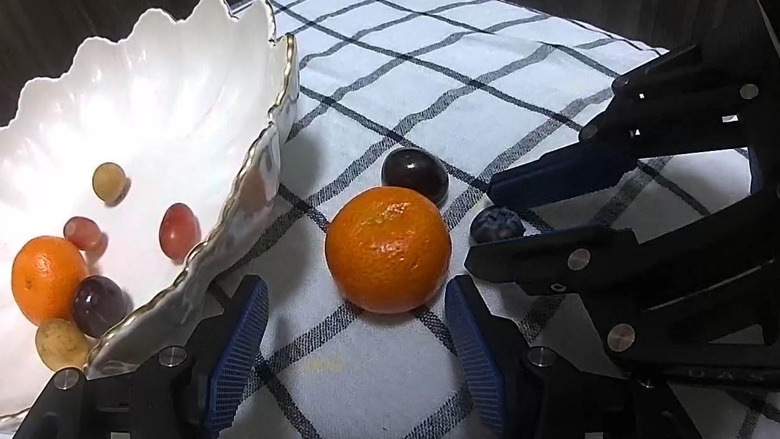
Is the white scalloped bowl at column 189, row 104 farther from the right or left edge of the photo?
Right
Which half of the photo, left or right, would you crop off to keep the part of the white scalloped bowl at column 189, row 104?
Right
